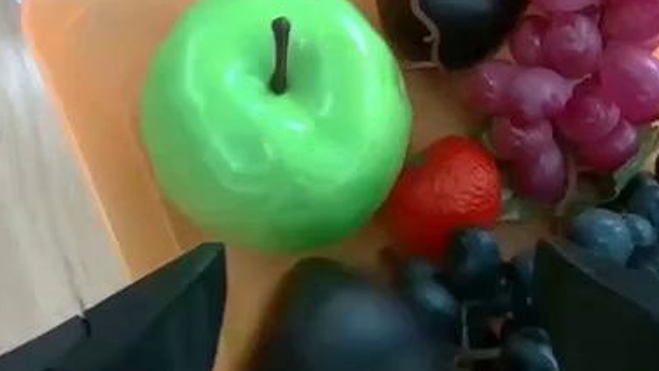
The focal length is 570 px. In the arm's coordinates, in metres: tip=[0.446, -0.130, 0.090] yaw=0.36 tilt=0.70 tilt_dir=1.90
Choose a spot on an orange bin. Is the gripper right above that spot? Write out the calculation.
Orange bin: pixel (72, 30)
Where the gripper would land: (372, 306)
Gap right in the image ≈ -0.086 m
Gap up in the image ≈ 0.074 m
Image right, in the arm's axes = (cos(yaw), sin(yaw)) = (cos(0.36), sin(0.36)) = (0.936, 0.352)
Image up, in the arm's axes = (-sin(yaw), cos(yaw)) = (-0.352, 0.936)
Move = gap right × image right + gap up × image up = -0.086 × (0.936, 0.352) + 0.074 × (-0.352, 0.936) = (-0.107, 0.039) m
Goal = tip + move = (0.446, -0.130) + (-0.107, 0.039) = (0.339, -0.091) m
Length of the move = √((-0.107)² + 0.039²) = 0.114 m
Lined up (within 0.02 m)? 0.114 ≥ 0.02, so no
